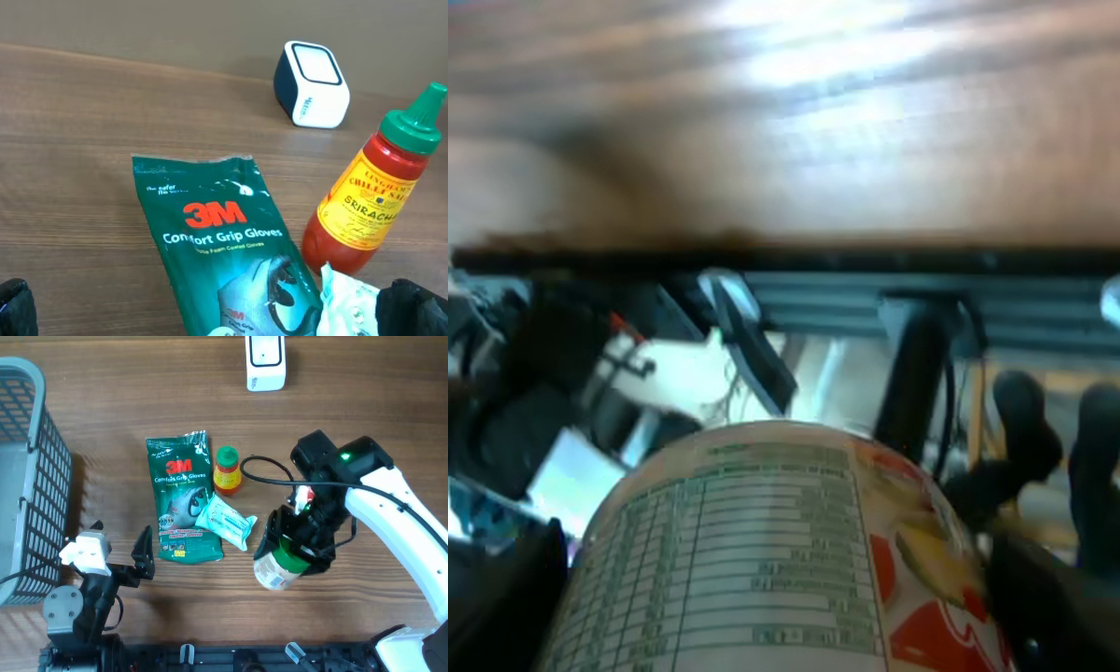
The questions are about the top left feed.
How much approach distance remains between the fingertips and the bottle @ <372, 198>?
17.3 cm from the fingertips.
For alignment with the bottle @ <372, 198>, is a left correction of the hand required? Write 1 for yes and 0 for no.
0
